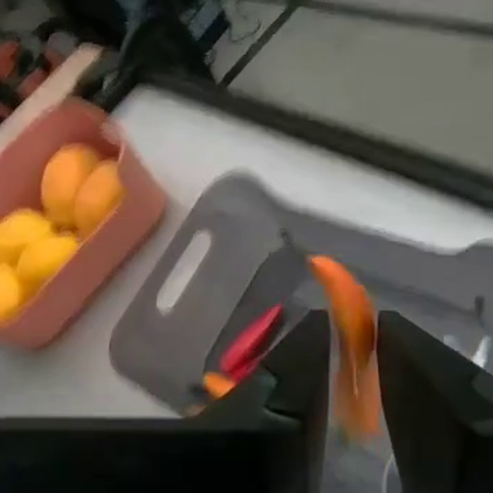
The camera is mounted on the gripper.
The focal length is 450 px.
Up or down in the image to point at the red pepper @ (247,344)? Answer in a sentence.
The answer is down.
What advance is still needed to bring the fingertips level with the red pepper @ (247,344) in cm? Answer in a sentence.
That'd be 16.2 cm.
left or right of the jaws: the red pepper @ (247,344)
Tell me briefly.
Should be left.
